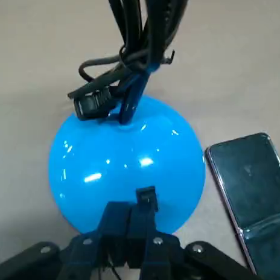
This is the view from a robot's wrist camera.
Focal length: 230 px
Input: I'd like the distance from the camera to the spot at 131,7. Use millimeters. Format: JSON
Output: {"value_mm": 100}
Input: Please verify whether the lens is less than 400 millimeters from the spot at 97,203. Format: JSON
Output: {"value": true}
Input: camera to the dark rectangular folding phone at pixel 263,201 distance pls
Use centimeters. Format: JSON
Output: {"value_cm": 21.7}
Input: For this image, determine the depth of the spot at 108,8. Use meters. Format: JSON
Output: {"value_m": 0.273}
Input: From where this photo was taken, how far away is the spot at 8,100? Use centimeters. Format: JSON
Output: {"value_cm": 21.7}
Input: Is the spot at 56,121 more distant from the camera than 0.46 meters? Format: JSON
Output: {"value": false}
